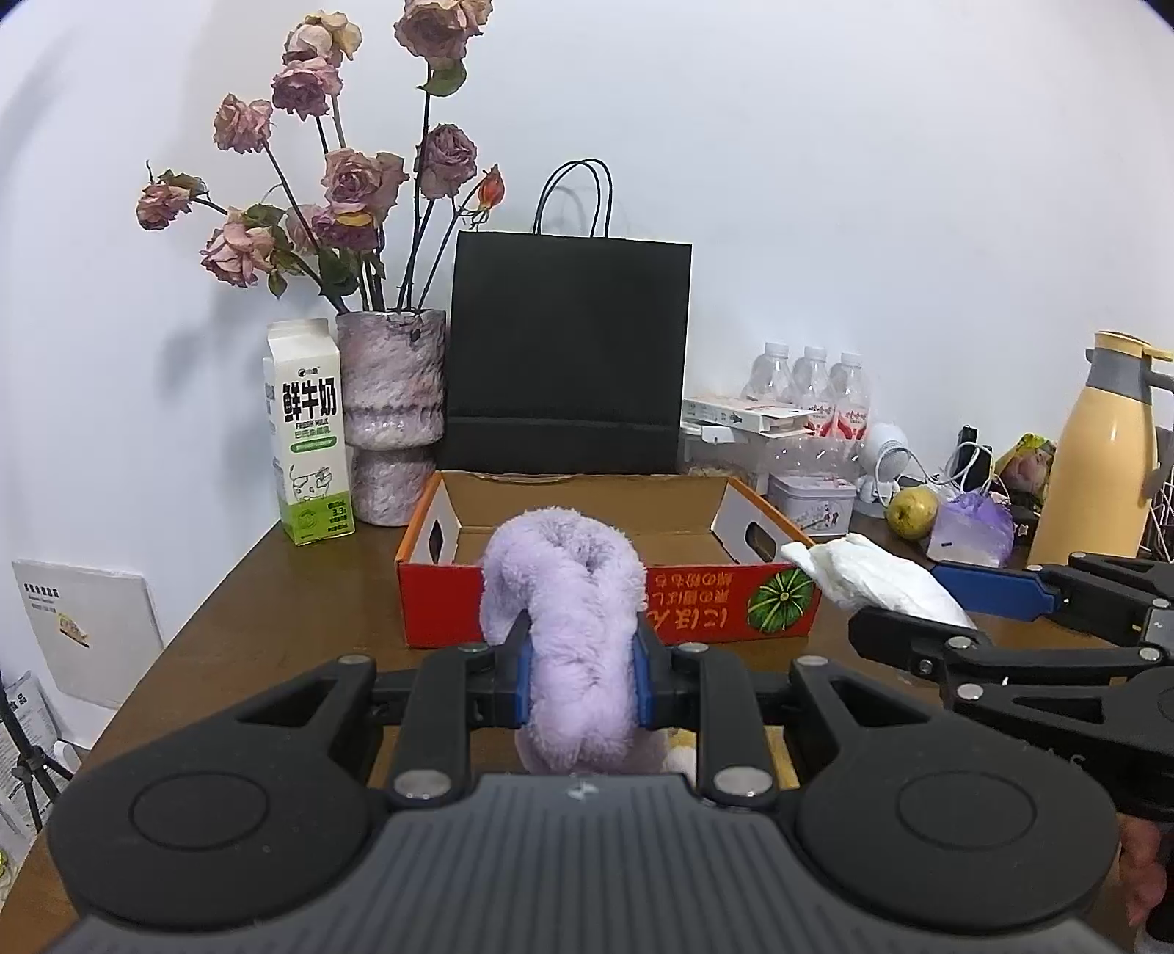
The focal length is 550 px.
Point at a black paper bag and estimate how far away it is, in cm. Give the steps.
Pixel: (569, 353)
Opposite edges: (557, 474), (571, 237)
Size in pixels = √((571 − 557)² + (474 − 237)²) = 237 px
Actual size ≈ 25.7 cm
Distance from the camera = focal length × actual size ÷ size in pixels = 550 × 25.7 ÷ 237 = 59.6 cm
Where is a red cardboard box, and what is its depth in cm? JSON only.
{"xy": [693, 603], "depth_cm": 39.3}
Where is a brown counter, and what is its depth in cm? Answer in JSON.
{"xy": [243, 588], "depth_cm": 43.6}
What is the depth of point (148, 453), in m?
0.63
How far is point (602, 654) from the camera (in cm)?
11.9
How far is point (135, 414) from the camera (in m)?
0.61
